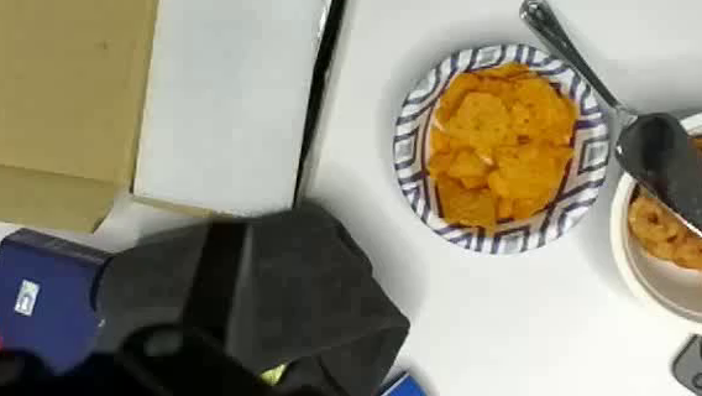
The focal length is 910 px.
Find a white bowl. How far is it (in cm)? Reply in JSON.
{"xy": [629, 246], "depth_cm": 63.2}
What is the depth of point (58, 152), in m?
0.633
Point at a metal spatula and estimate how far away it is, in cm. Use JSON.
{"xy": [669, 167], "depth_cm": 59.2}
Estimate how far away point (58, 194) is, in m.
0.638
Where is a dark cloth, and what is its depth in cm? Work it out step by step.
Position in the image: (262, 298)
Edges: (115, 256), (408, 323)
Size in pixels = sqrt((408 - 115)^2 + (323 - 256)^2) = 301 px
True size ≈ 21.8 cm
Distance = focal length * true size / size in pixels = 910 * 21.8 / 301 = 65.9 cm
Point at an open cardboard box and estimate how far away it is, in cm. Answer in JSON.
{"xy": [72, 1], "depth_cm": 62.3}
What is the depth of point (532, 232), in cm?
64.8
